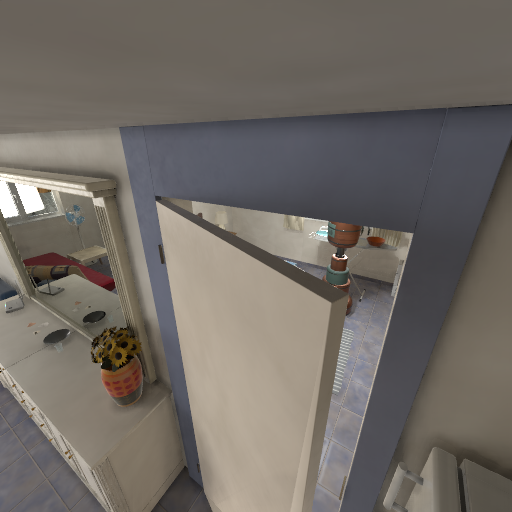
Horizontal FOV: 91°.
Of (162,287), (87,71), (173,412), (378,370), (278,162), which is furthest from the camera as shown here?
(173,412)

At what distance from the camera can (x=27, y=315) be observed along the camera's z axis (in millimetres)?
2181

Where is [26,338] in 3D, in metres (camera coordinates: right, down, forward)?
(-1.753, 0.630, 1.923)

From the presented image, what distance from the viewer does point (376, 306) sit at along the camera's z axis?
12.168 feet

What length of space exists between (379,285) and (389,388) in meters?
3.96

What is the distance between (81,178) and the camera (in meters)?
1.11

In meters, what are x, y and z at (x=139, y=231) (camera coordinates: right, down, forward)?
(-0.518, -0.109, 1.119)

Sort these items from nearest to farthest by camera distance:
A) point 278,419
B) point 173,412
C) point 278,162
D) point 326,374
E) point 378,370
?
point 326,374 < point 278,419 < point 278,162 < point 378,370 < point 173,412

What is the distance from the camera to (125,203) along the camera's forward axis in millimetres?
1100

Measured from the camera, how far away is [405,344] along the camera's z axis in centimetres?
62.5

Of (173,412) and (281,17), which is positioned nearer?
(281,17)

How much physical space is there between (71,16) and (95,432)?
1724 millimetres

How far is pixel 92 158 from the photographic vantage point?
3.650 feet

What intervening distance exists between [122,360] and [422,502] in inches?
49.04

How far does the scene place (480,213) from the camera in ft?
1.52

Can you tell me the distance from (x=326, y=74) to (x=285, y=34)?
0.331 feet

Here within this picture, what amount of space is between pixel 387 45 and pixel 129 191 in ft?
3.60

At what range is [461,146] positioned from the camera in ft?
1.46

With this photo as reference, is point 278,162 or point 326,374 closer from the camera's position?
point 326,374

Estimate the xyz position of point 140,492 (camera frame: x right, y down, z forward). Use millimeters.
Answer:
(-702, 1437, 1530)

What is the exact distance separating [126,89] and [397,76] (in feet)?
0.91

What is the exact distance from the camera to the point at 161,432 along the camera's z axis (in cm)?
157.8

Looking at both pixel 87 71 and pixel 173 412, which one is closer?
pixel 87 71
